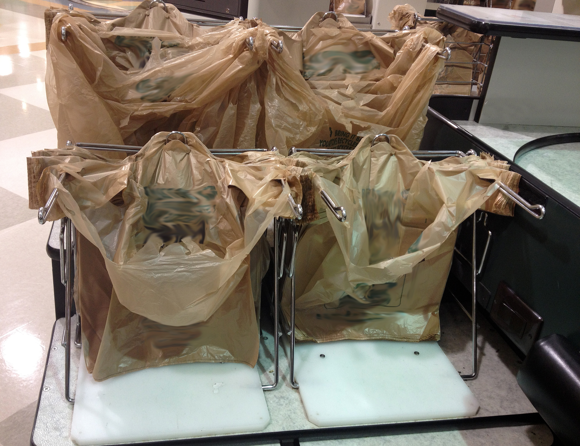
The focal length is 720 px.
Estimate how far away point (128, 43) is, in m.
1.35
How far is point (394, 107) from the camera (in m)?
1.36
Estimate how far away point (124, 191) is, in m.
1.07
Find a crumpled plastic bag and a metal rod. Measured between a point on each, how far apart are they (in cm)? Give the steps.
Crumpled plastic bag: pixel (196, 230), depth ≈ 109.7 cm
Metal rod: pixel (68, 311), depth ≈ 110.7 cm
Offset in the image plane ≈ 23.6 cm
Depth offset = 110.7 - 109.7 = 1.0 cm
Straight-line distance = sqrt(offset in the image plane^2 + depth offset^2) = sqrt(23.6^2 + 1.0^2) = 23.6 cm
